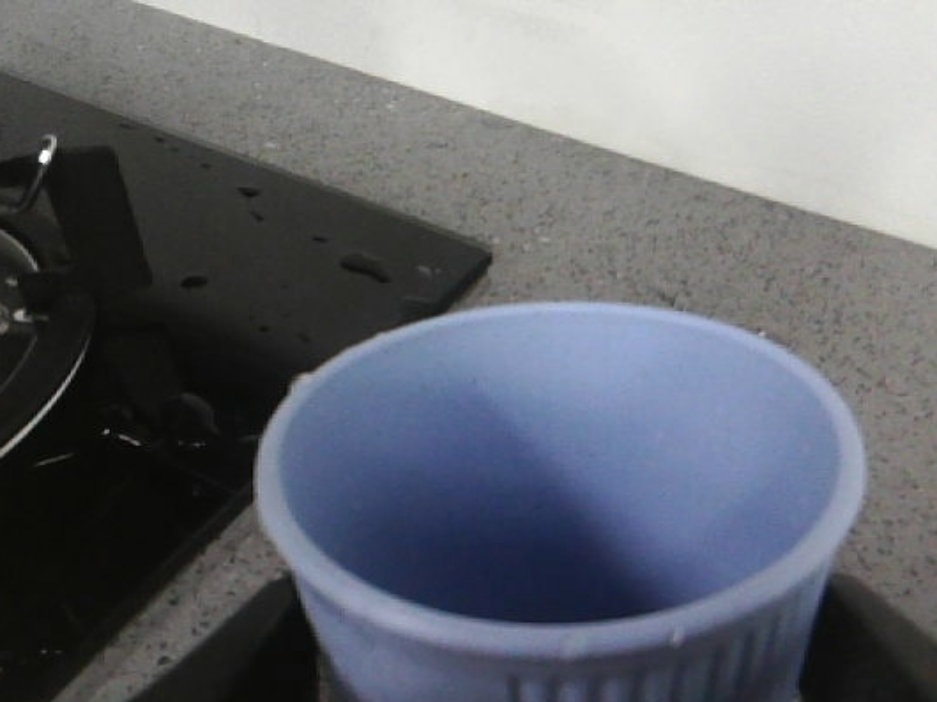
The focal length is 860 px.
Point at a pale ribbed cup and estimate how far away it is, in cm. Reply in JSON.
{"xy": [557, 522], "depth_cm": 15.1}
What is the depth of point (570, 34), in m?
0.377
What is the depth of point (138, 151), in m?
0.362
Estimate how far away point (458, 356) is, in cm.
13.6
